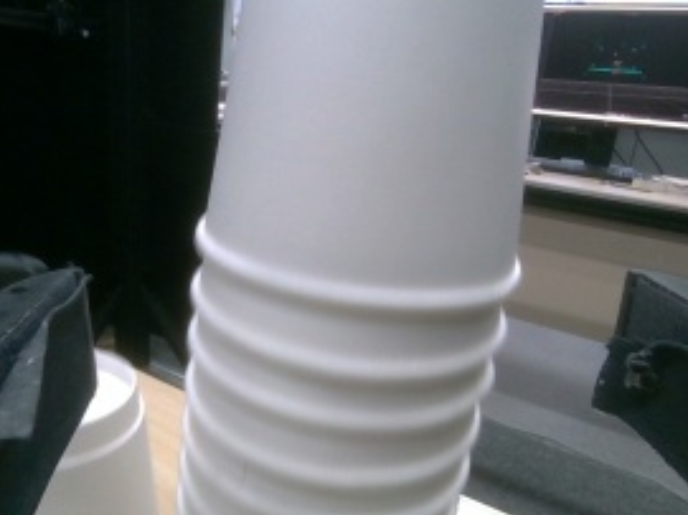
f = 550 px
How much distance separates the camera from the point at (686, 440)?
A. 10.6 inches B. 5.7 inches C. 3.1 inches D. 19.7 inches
C.

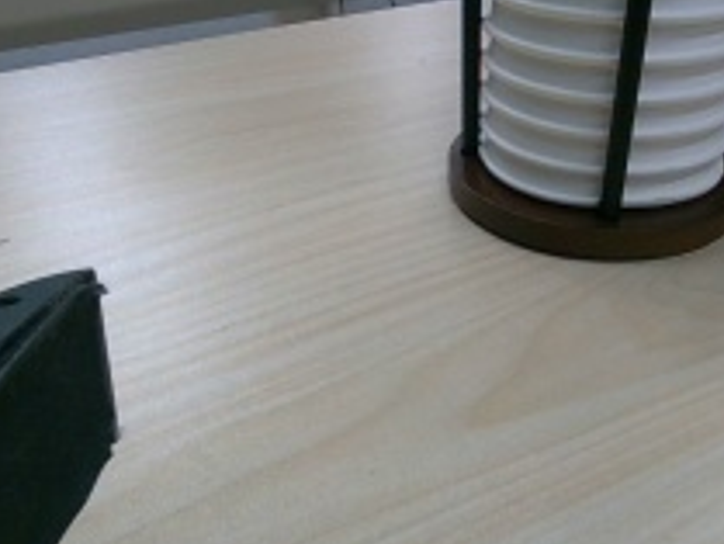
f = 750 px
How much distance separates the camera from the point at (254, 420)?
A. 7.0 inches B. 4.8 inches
A.

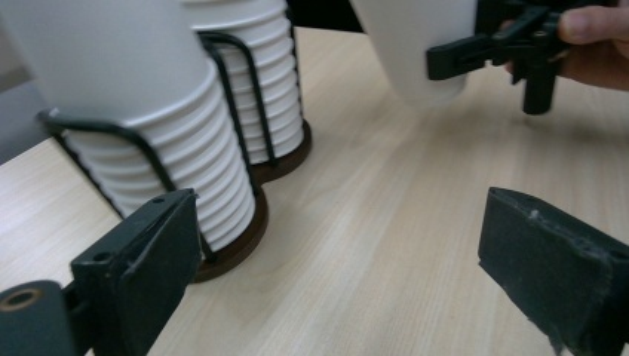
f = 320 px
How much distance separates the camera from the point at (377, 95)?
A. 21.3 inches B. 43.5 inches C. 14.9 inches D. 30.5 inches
C.

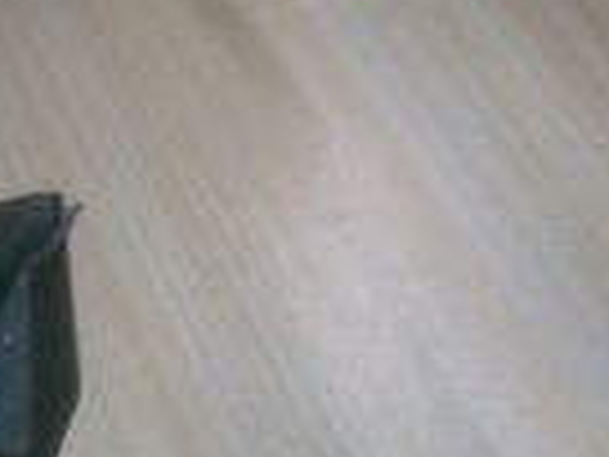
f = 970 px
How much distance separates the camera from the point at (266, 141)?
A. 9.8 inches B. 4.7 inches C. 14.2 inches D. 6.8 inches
D.

